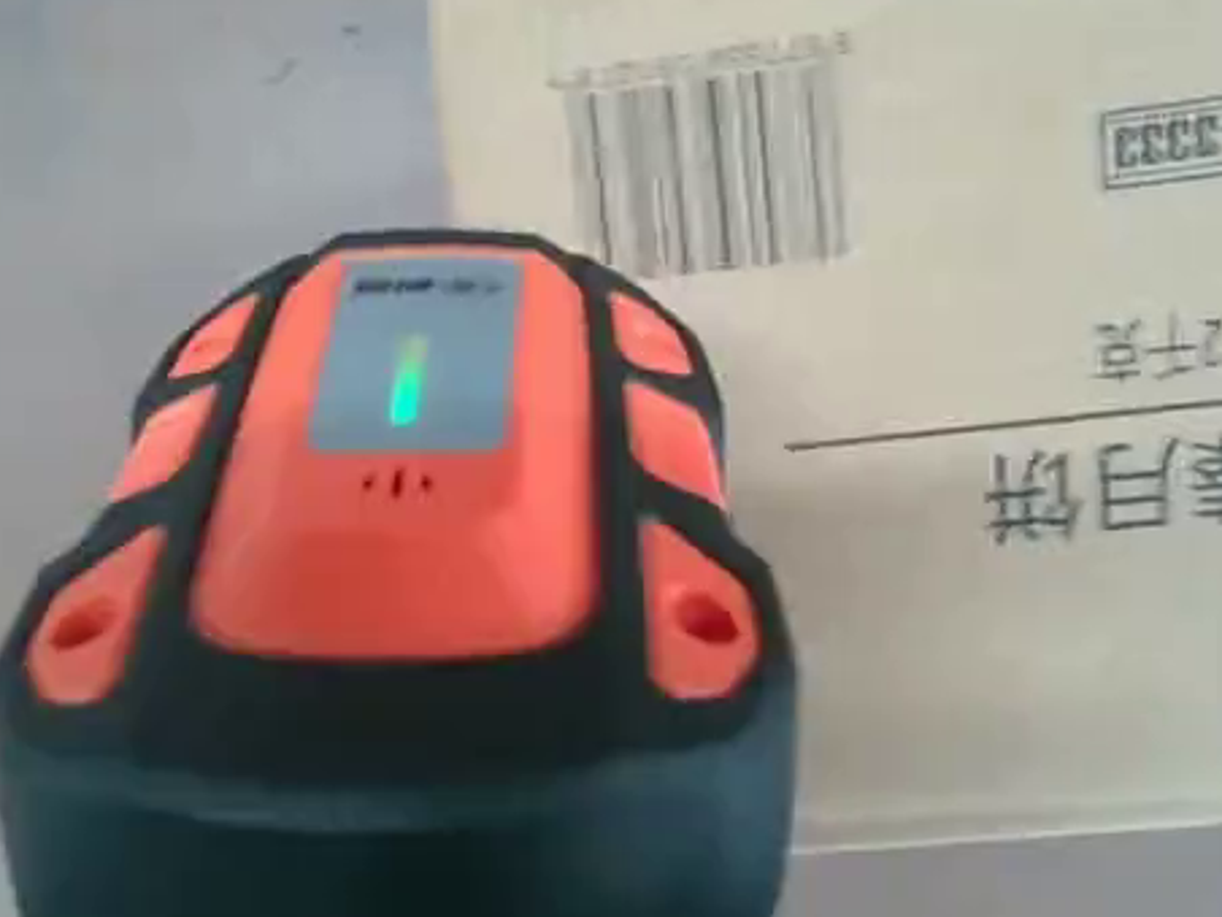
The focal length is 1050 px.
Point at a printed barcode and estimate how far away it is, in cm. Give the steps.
Position in the image: (709, 158)
Edges: (573, 185), (840, 146)
Size in the image = √((840 - 573)² + (185 - 146)²) = 270 px
True size ≈ 5.4 cm
Depth = focal length × true size / size in the image = 1050 × 5.4 / 270 = 21.0 cm
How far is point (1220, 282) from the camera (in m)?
0.205
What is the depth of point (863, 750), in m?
0.230
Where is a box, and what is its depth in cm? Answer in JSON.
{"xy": [990, 171], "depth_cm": 20.6}
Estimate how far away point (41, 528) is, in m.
0.494
